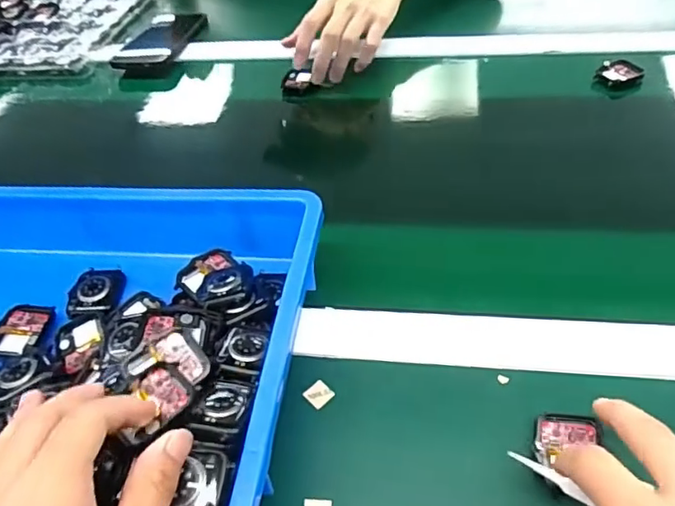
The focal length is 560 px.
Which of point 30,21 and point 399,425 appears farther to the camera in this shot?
point 30,21

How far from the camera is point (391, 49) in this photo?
0.672m

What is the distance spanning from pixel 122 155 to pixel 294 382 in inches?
55.46

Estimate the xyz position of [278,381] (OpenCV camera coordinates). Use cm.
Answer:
(-3.2, 7.0, 30.7)

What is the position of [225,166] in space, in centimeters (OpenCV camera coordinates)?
(-33.4, -25.6, 168.6)

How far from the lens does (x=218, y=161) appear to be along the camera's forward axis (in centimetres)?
167.1

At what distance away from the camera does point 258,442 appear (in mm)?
283

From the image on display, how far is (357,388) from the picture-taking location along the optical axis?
37.3 cm

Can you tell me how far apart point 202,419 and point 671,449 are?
9.20 inches

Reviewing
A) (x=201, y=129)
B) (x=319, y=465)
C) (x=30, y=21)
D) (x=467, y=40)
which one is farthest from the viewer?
(x=201, y=129)

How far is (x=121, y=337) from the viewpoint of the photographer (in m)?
0.368

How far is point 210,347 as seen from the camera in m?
0.353

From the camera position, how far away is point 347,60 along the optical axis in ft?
2.094

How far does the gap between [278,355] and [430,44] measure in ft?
1.676

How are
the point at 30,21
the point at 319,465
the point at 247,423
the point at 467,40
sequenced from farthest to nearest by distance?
the point at 30,21 > the point at 467,40 > the point at 319,465 > the point at 247,423

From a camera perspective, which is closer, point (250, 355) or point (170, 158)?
point (250, 355)

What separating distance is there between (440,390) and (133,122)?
142.2cm

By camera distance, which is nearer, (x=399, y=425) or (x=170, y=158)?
(x=399, y=425)

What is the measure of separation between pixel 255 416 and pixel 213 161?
145.4cm

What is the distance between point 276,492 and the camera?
12.69 inches

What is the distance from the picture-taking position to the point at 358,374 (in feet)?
1.250

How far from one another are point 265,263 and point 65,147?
126.3cm

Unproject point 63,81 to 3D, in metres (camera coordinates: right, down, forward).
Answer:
(-0.368, -0.230, 0.764)
